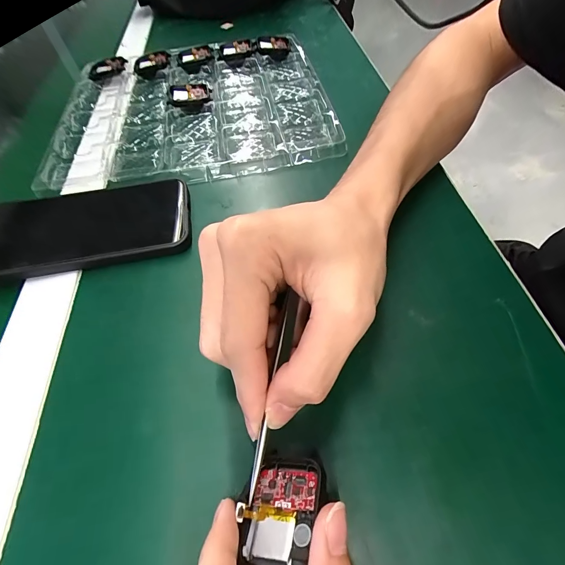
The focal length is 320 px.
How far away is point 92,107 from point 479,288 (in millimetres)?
437

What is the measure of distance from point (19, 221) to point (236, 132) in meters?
0.203

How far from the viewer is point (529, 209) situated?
1.269 metres

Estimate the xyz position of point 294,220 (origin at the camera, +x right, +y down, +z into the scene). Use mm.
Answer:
(5, -28, 144)

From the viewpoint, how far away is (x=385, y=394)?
173 millimetres

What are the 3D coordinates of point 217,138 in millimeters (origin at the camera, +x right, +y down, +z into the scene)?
(-65, -144, 316)

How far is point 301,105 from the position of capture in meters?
0.341

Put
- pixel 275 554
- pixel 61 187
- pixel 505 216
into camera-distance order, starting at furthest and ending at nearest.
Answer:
pixel 505 216, pixel 61 187, pixel 275 554

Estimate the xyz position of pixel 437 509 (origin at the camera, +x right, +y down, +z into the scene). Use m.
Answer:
(0.071, 0.104, 0.144)

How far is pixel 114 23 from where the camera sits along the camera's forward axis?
64.5 cm

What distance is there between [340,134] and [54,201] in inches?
10.02

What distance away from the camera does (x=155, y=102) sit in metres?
0.366

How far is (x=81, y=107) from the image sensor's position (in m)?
0.366

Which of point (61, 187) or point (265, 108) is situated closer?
point (61, 187)

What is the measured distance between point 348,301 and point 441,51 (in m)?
0.269

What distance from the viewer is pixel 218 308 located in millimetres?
148

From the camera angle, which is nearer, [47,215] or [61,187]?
[47,215]

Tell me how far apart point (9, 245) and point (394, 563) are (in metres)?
0.311

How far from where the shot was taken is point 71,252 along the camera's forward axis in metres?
0.237

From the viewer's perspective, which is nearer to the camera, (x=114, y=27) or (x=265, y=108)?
(x=265, y=108)

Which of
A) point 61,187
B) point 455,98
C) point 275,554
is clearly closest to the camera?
point 275,554

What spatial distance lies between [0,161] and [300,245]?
3.027ft

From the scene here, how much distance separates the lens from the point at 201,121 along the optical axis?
33.2 cm
